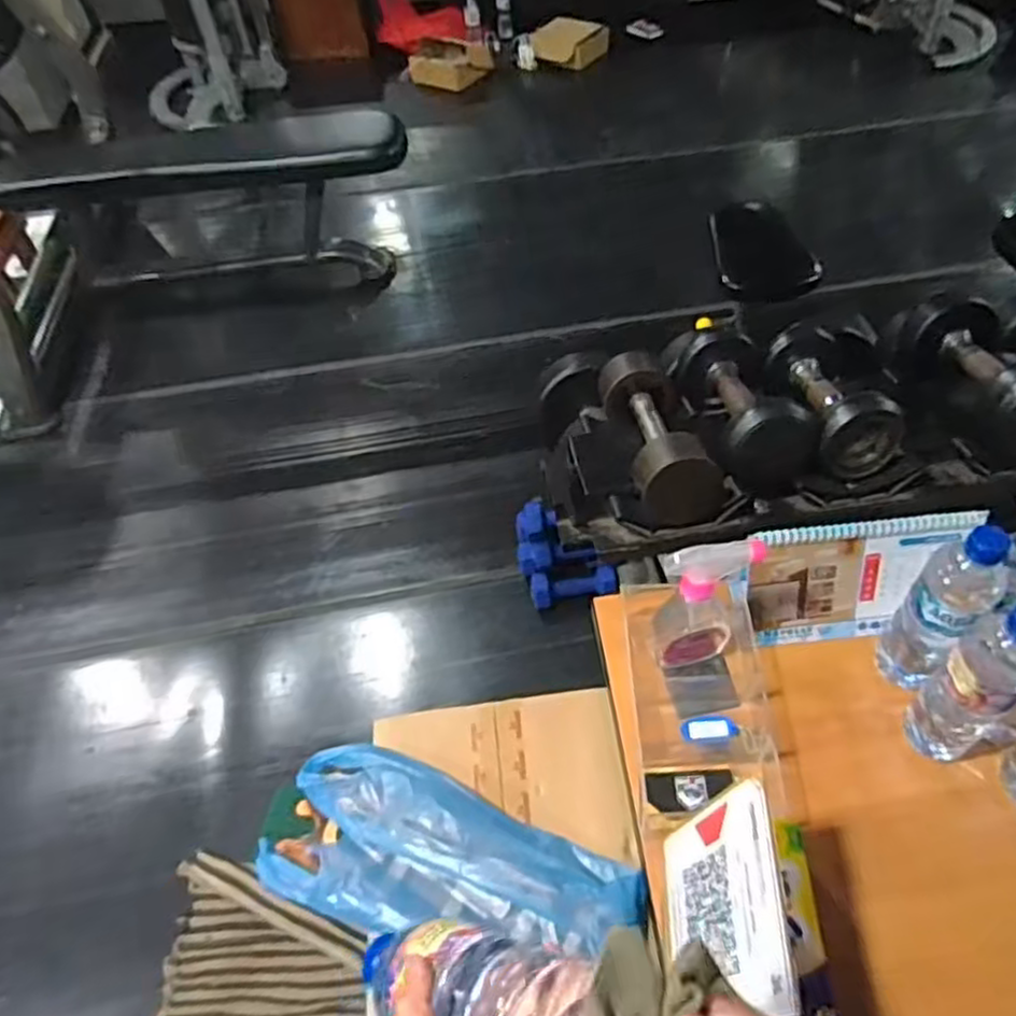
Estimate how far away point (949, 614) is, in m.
0.696
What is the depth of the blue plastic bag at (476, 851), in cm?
72.0
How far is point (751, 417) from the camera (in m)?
0.892
